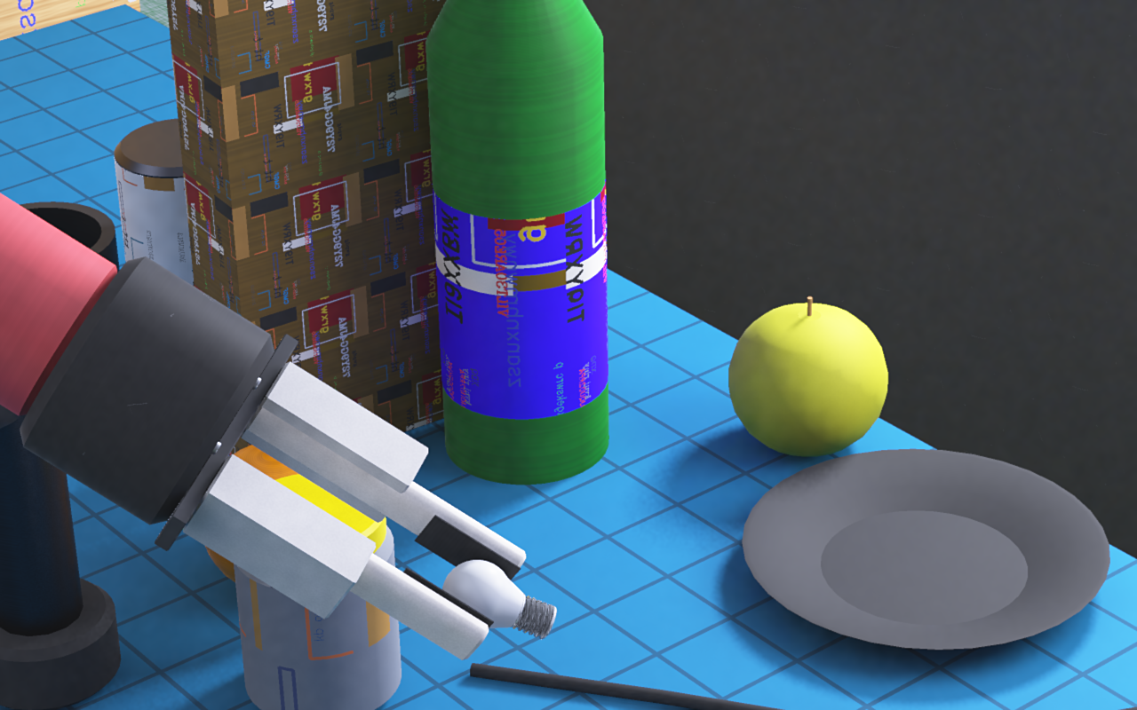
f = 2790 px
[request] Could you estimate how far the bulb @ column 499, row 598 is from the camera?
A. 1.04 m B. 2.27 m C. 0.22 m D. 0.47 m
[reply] A
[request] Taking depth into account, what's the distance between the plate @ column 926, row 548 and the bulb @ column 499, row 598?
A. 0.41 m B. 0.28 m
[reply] A
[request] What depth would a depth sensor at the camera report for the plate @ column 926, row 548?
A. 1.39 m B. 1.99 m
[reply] A
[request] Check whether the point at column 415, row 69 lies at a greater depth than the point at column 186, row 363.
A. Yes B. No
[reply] A
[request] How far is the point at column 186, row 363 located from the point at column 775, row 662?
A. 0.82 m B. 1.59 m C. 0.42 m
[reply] C
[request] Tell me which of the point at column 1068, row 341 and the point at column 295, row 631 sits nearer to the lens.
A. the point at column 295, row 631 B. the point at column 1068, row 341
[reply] A
